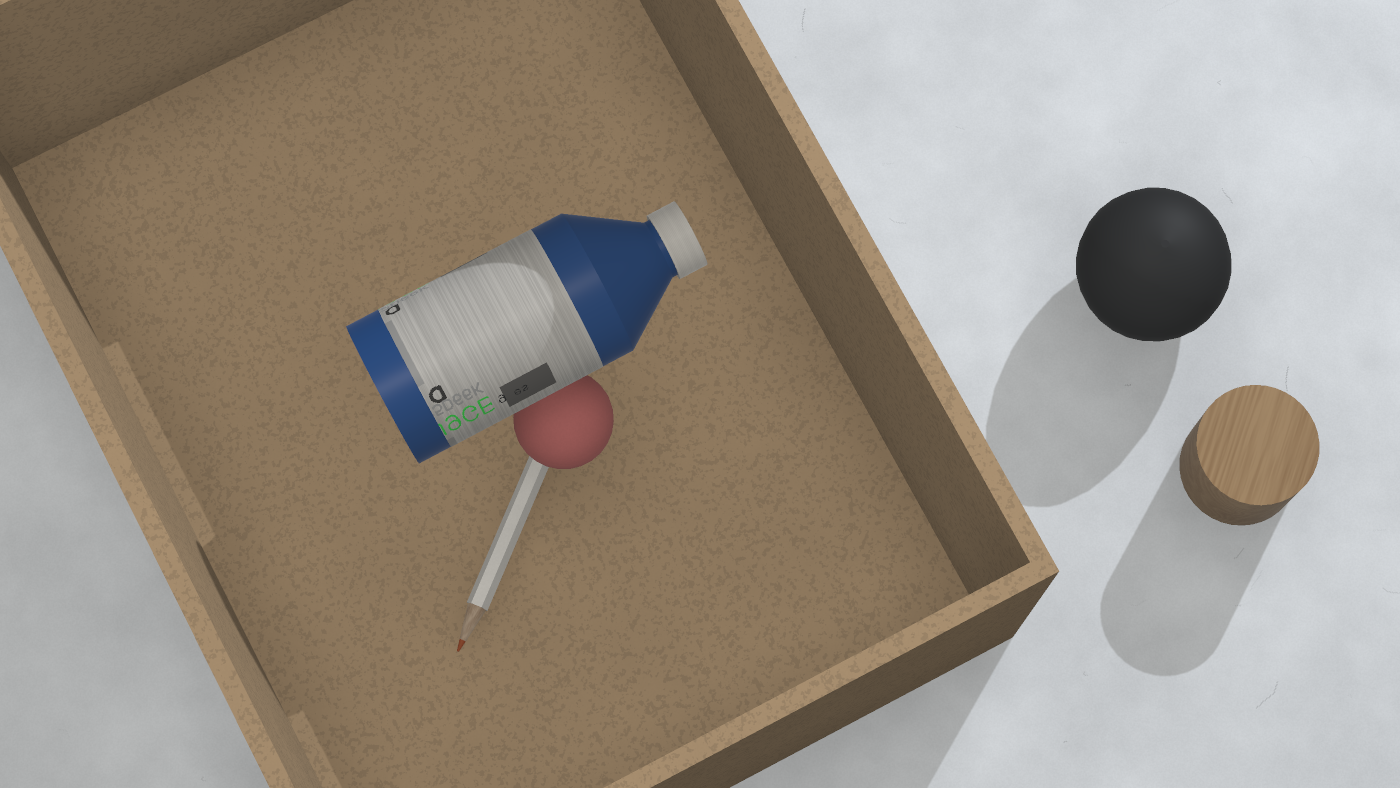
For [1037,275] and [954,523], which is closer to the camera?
[954,523]

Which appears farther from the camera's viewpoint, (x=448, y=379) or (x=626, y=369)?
(x=626, y=369)

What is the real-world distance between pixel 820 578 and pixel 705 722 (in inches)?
3.14

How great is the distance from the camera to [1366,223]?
138.1 cm

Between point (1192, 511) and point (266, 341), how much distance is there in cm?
41.2

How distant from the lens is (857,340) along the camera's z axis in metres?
1.295

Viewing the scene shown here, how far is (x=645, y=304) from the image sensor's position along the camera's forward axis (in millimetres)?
1282

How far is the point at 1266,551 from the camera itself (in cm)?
134.8

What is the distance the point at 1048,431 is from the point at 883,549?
0.297ft

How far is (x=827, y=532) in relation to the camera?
1346 millimetres

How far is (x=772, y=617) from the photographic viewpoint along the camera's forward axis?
1.337m

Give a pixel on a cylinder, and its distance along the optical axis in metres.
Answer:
(1249,455), 1.310 metres

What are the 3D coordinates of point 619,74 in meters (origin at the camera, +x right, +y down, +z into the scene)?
(-0.036, -0.143, 1.392)

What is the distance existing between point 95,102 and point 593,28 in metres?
0.223

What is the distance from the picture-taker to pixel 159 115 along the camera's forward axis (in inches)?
54.58

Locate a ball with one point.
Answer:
(1153, 264)

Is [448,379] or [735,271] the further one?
[735,271]

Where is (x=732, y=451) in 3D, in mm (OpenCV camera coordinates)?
(14, 25, 1353)

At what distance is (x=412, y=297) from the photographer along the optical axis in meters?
1.278
